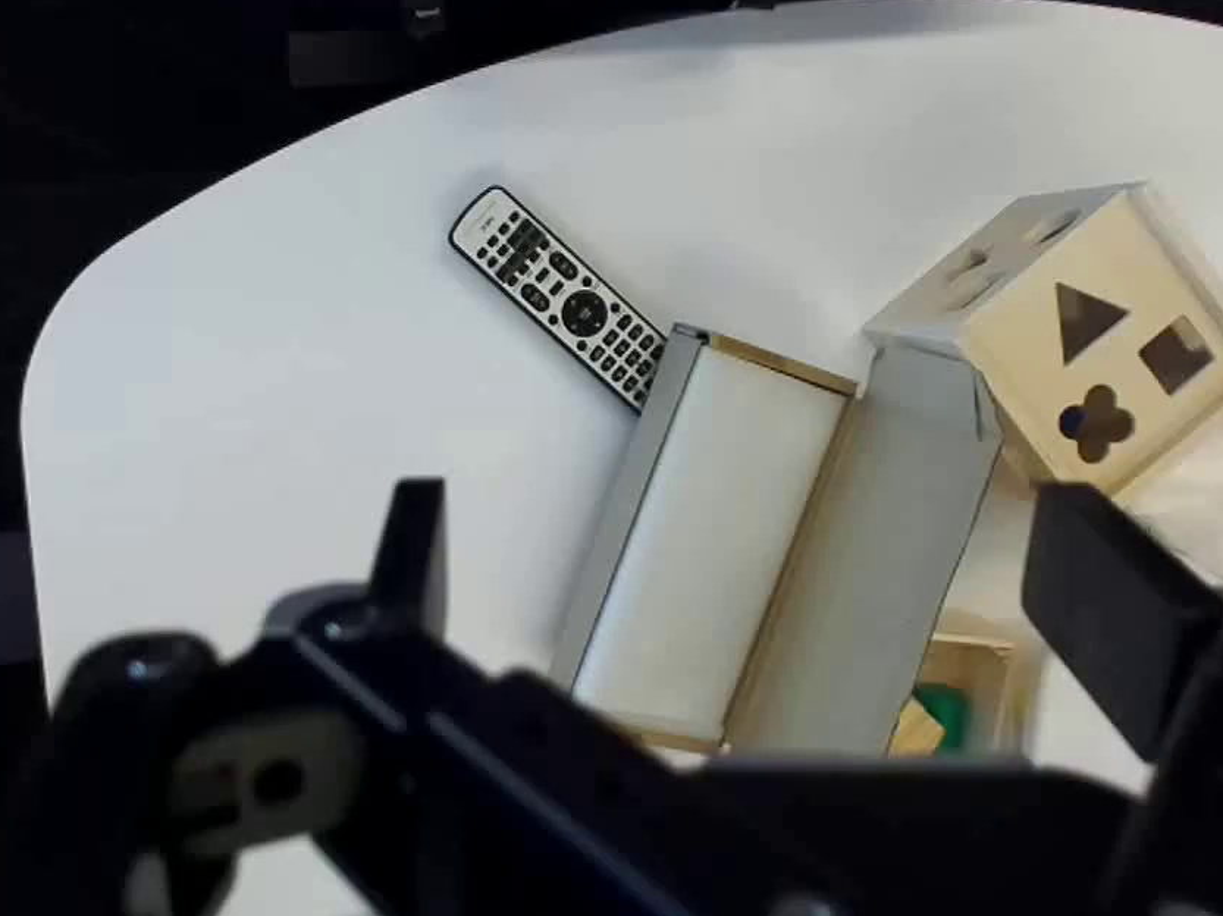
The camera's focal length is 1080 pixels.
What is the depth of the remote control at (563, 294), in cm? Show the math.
Physical span ~ 16.3 cm
Edges: (467, 207), (652, 374)
Span in the image = sqrt((652 - 467)**2 + (374 - 207)**2) = 249 px
Distance from the camera = focal length * physical span / span in the image = 1080 * 16.3 / 249 = 70.7 cm
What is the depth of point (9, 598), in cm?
80.9
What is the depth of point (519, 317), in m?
0.717
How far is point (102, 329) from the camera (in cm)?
69.4
